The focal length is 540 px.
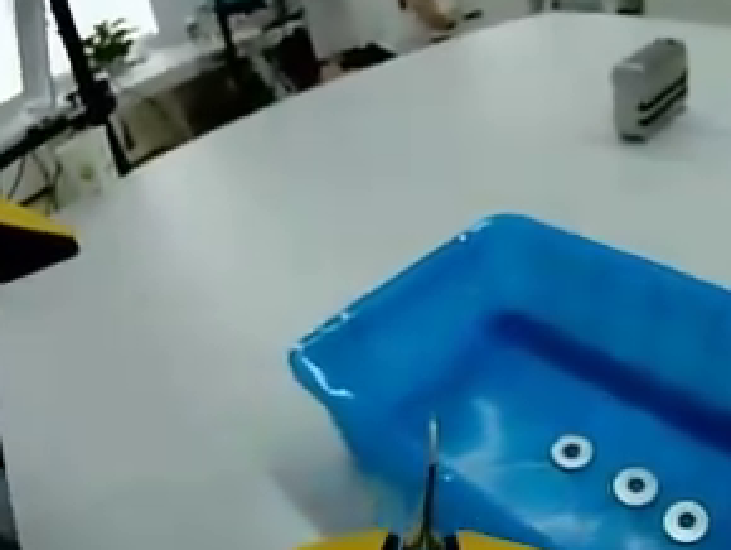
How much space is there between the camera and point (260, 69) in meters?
2.202

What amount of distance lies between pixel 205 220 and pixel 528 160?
0.275m

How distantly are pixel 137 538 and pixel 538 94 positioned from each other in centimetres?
54.5

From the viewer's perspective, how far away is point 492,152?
0.428 metres

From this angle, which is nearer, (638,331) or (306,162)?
(638,331)

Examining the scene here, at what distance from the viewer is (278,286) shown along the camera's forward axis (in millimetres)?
331

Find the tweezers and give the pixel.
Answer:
[424, 518]

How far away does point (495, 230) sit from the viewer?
0.754ft

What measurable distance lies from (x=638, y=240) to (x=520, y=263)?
10.4cm

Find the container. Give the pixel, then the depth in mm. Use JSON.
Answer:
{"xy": [434, 341], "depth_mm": 225}

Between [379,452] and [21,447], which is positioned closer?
[379,452]

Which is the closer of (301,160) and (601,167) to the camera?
(601,167)

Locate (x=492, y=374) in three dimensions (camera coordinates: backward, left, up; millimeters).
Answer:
(-223, -54, -43)

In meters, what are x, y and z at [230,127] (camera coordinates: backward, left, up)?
(-0.712, 0.191, 0.205)

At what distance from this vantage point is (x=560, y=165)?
383 mm

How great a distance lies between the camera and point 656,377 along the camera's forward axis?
188mm

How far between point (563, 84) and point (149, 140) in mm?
3281

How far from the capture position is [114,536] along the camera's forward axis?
0.640 ft

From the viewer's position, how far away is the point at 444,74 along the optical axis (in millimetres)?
692
